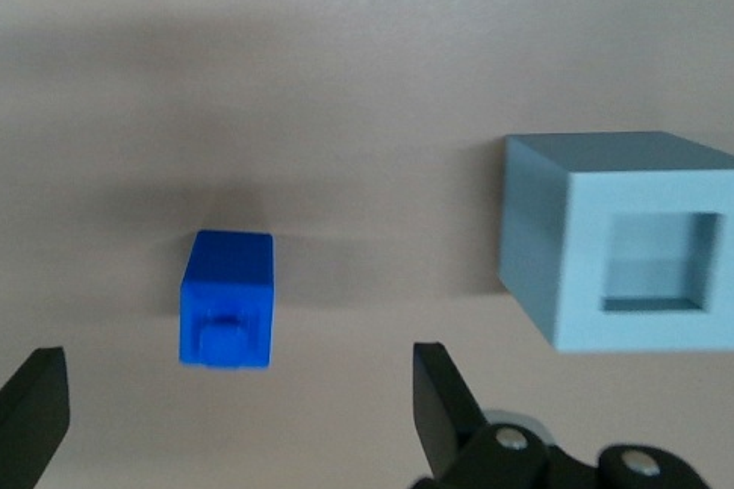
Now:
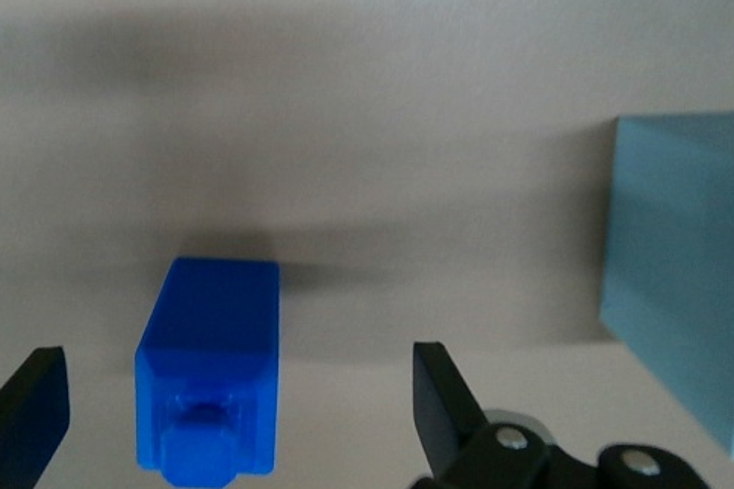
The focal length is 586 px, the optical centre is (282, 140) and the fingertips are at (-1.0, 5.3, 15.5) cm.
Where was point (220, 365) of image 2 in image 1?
[236, 290]
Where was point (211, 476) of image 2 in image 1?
[230, 359]
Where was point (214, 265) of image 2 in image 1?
[227, 234]
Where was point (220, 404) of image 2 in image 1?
[236, 316]
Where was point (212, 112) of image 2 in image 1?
[211, 104]
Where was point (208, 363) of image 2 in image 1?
[228, 289]
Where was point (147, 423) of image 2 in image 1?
[188, 327]
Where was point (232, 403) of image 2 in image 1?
[244, 315]
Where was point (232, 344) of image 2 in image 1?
[243, 279]
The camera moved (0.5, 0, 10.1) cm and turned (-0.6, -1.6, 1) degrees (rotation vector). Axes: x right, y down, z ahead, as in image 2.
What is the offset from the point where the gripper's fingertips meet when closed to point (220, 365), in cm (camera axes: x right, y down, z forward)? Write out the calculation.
In image 1: (236, 290)
Lens distortion: small
Without the rotation = (236, 290) rotated by (0.6, 1.6, -1) degrees = (255, 284)
Shift in y = 284 - 365 = -81 px
Pixels from centre = 284 - 140 = 144 px
Depth = (focal length * move down - pixels from centre * move ahead) / shift = (586 * 0 - 144 * 10.1) / (-81) = (0 - 1454.4) / (-81) = -1454.4 / (-81) = 18.0 cm
Right of the camera = (x - centre x) * depth / focal length = (220 - 282) * 18.0 / 586 = -1.9 cm
Down from the camera = (y - centre y) * depth / focal length = (365 - 140) * 18.0 / 586 = 6.9 cm
Offset = (right, down, depth) - fingertips = (-1.9, 6.9, 18.0) - (-1.0, 5.3, 15.5) = (-0.9, 1.6, 2.5) cm
Between the fingers? no
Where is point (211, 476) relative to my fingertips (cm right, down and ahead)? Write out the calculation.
In image 1: (230, 359)
Lens distortion: small
Without the rotation = (230, 359) rotated by (0.6, 1.6, -1) degrees = (250, 352)
Shift in y = 352 - 476 = -124 px
Pixels from centre = 352 - 140 = 212 px
Depth = (focal length * move down - pixels from centre * move ahead) / shift = (586 * 0 - 212 * 10.1) / (-124) = (0 - 2141.2) / (-124) = -2141.2 / (-124) = 17.3 cm
Right of the camera = (x - centre x) * depth / focal length = (211 - 282) * 17.3 / 586 = -2.1 cm
Down from the camera = (y - centre y) * depth / focal length = (476 - 140) * 17.3 / 586 = 9.9 cm
Offset = (right, down, depth) - fingertips = (-2.1, 9.9, 17.3) - (-1.0, 5.3, 15.5) = (-1.1, 4.6, 1.8) cm
Between the fingers? no
